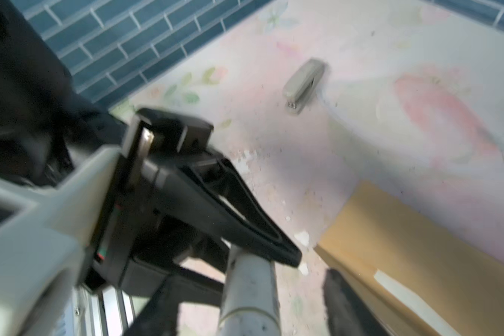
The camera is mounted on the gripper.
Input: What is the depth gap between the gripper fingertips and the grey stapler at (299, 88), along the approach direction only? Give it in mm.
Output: The grey stapler at (299, 88) is 354 mm ahead.
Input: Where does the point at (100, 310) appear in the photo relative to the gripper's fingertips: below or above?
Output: In the photo, the point at (100, 310) is below the gripper's fingertips.
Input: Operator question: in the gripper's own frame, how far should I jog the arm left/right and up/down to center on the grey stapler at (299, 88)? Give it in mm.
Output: Aligning the claw with the grey stapler at (299, 88) in gripper coordinates takes 90 mm to the right and 33 mm down.
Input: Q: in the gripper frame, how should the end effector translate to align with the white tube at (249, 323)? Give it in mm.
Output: It needs 1 mm to the right and 4 mm down.
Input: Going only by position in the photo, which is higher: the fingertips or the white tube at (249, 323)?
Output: In the photo, the fingertips appear higher than the white tube at (249, 323).
